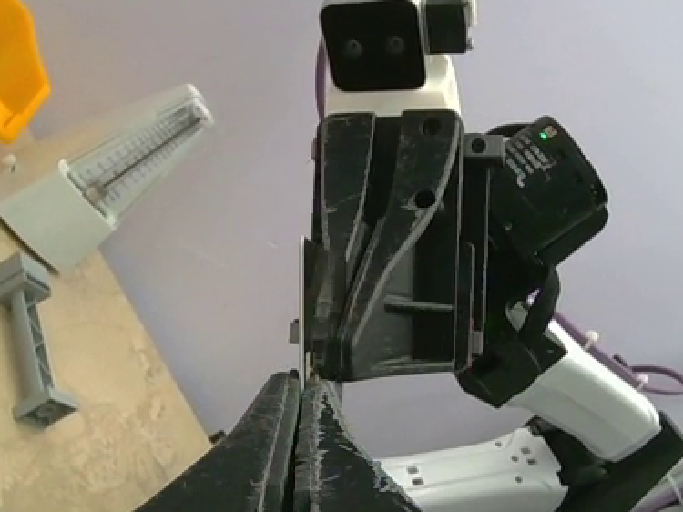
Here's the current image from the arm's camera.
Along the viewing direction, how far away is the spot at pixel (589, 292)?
79.2cm.
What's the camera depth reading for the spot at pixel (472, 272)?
27.6cm.
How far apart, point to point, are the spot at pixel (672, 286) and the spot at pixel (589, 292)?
9.3cm.
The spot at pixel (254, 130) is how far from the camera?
79.9cm.
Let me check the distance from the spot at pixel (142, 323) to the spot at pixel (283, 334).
16.3cm.
